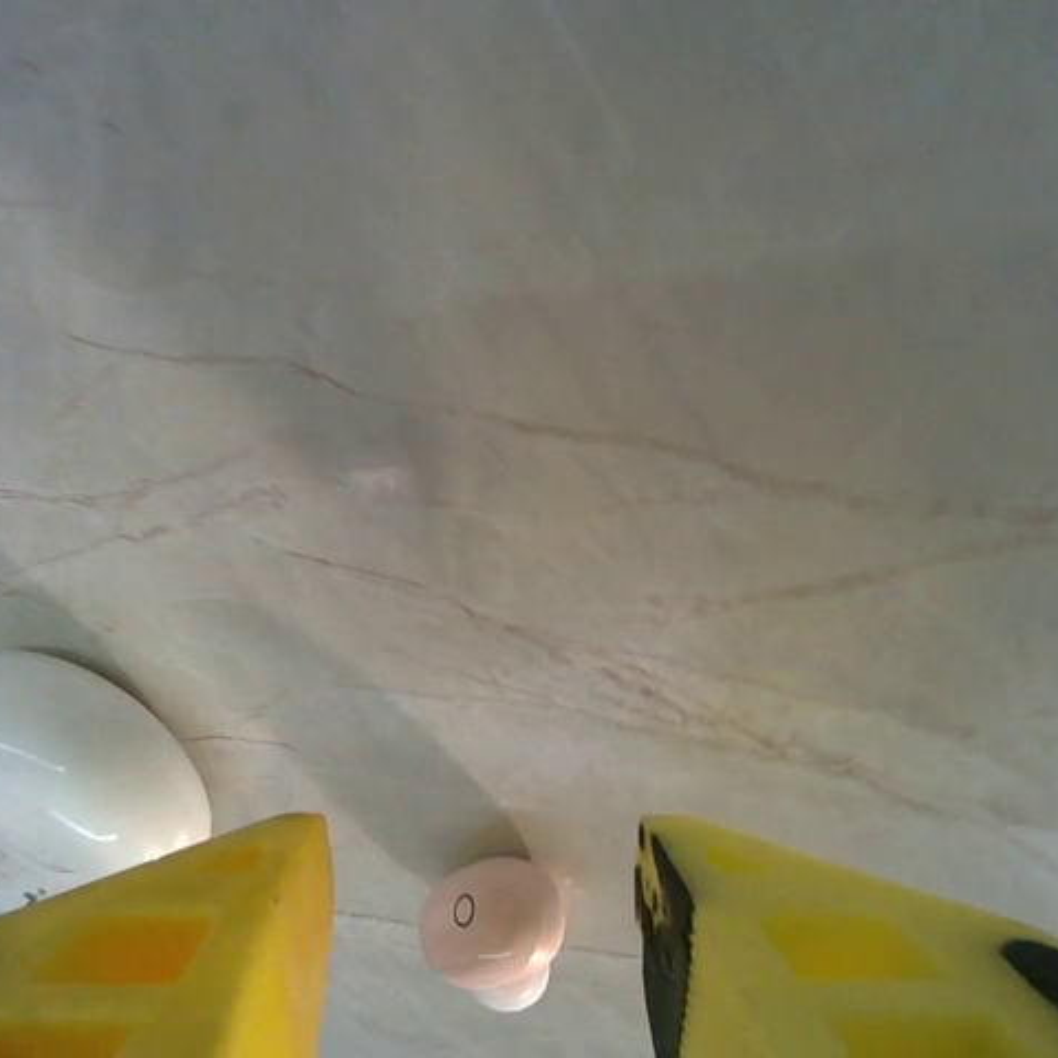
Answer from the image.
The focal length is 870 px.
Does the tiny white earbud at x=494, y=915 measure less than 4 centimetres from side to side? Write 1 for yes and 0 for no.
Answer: 1
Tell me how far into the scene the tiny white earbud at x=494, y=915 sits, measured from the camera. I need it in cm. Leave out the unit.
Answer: 11.1
